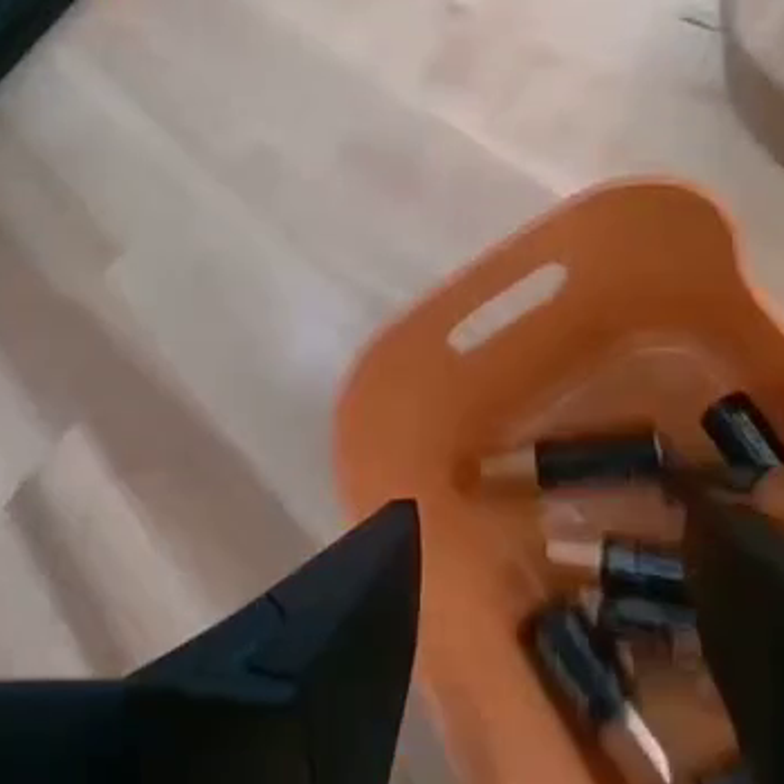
Move the end effector until it points at the small orange plastic bin located at 663,560 — how far in each direction, sideways and vertical?
A. left by 3.2 cm, up by 4.1 cm
B. right by 3.2 cm, up by 4.1 cm
C. left by 3.2 cm, down by 4.1 cm
D. right by 3.2 cm, down by 4.1 cm
Answer: D. right by 3.2 cm, down by 4.1 cm
What advance is still needed to bring the fingertips level with the small orange plastic bin located at 663,560?
A. 0.6 cm
B. 1.2 cm
C. 5.6 cm
D. 2.6 cm
Answer: C. 5.6 cm
